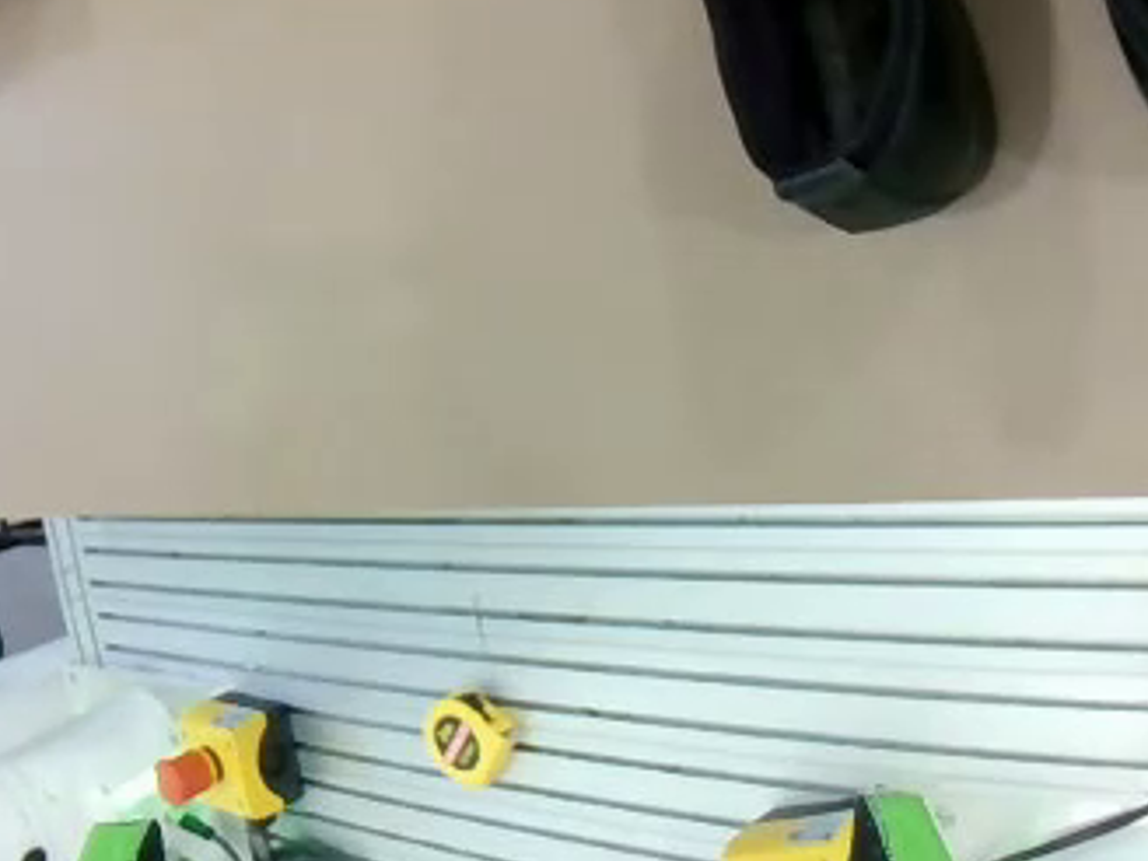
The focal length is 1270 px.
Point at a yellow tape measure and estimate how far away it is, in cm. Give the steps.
Position in the image: (470, 736)
Edge pixels: (438, 706), (502, 770)
Span in pixels = √((502 - 438)² + (770 - 706)²) = 91 px
Actual span ≈ 5.9 cm
Distance from the camera = focal length · actual span / span in pixels = 1270 · 5.9 / 91 = 82.3 cm
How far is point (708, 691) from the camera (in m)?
0.699
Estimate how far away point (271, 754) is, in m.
0.943
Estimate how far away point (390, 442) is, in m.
0.616
